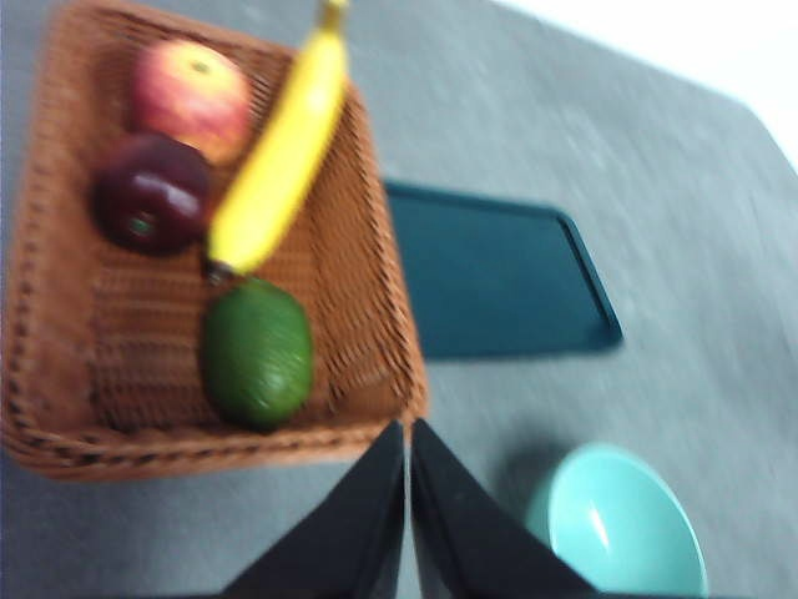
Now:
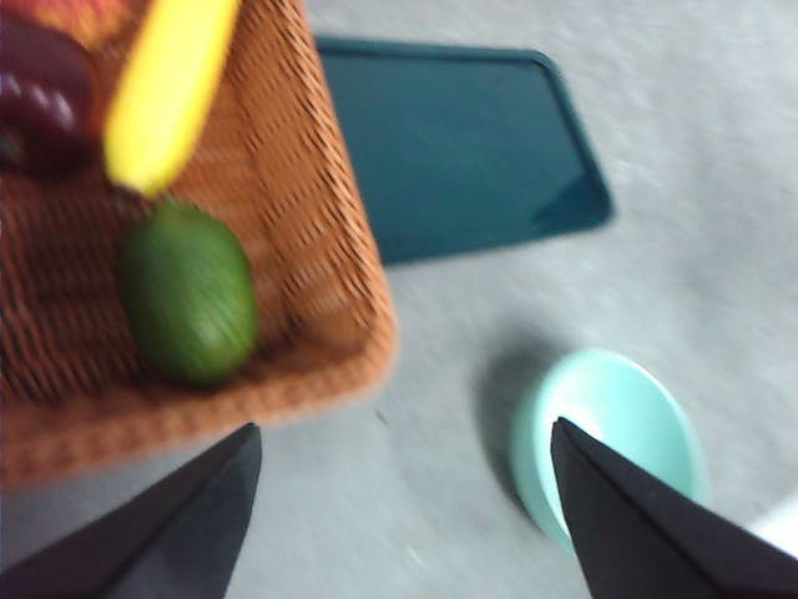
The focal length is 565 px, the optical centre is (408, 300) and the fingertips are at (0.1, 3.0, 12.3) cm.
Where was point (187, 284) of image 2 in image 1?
[264, 339]
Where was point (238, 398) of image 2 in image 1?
[289, 437]
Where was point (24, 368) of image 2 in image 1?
[109, 401]
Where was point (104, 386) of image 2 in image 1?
[172, 422]
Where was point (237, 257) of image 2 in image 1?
[305, 325]
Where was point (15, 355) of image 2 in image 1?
[104, 389]
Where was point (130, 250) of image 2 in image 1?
[218, 313]
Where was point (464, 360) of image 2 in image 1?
[482, 451]
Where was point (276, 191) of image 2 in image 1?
[335, 286]
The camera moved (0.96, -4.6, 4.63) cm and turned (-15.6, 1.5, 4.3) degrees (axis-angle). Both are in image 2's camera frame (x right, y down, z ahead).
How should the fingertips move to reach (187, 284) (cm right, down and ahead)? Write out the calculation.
Same point in image 1: (264, 339)
Lens distortion: small
Without the rotation = (264, 339) rotated by (15.6, -1.5, -4.3) degrees = (243, 195)
Disparity in y = 195 - 284 = -89 px
Pixels from centre = 195 - 300 = -105 px
Depth = (focal length * move down - pixels from centre * move ahead) / disparity = (565 * (-4.6) - (-105) * 4.63) / (-89) = (-2599 - (-486.15)) / (-89) = -2112.85 / (-89) = 23.7 cm
Right of the camera = (x - centre x) * depth / focal length = (187 - 408) * 23.7 / 565 = -9.3 cm
Down from the camera = (y - centre y) * depth / focal length = (284 - 300) * 23.7 / 565 = -0.7 cm
From the fingertips = (right, down, depth) - fingertips = (-9.3, -0.7, 23.7) - (0.1, 3.0, 12.3) = (-9.4, -3.7, 11.4) cm
Would the fingertips close on that exact spot? no
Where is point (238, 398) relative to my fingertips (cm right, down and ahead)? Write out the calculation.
Same point in image 1: (289, 437)
Lens distortion: small
Without the rotation = (289, 437) rotated by (15.6, -1.5, -4.3) degrees = (282, 290)
Disparity in y = 290 - 398 = -108 px
Pixels from centre = 290 - 300 = -10 px
Depth = (focal length * move down - pixels from centre * move ahead) / disparity = (565 * (-4.6) - (-10) * 4.63) / (-108) = (-2599 - (-46.3)) / (-108) = -2552.7 / (-108) = 23.6 cm
Right of the camera = (x - centre x) * depth / focal length = (238 - 408) * 23.6 / 565 = -7.1 cm
Down from the camera = (y - centre y) * depth / focal length = (398 - 300) * 23.6 / 565 = 4.1 cm
From the fingertips = (right, down, depth) - fingertips = (-7.1, 4.1, 23.6) - (0.1, 3.0, 12.3) = (-7.2, 1.1, 11.3) cm
Would the fingertips close on that exact spot? no
